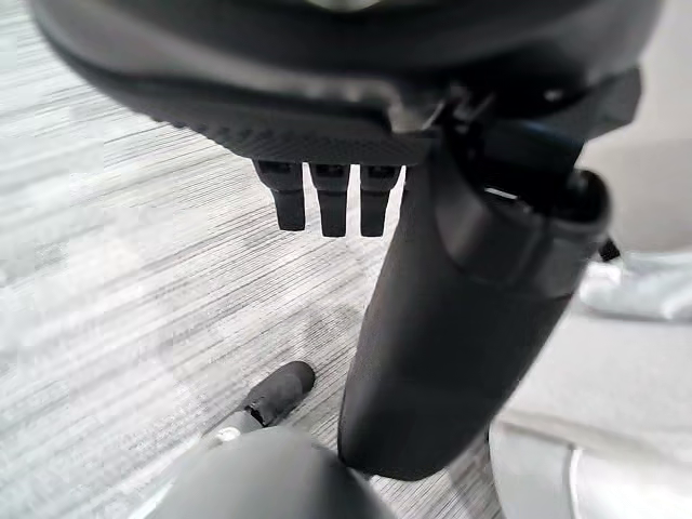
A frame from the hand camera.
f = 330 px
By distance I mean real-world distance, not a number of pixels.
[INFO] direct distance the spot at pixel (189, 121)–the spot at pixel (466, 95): 0.05 metres.
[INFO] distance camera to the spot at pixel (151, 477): 0.51 metres.
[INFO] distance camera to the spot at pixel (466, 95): 0.05 metres.
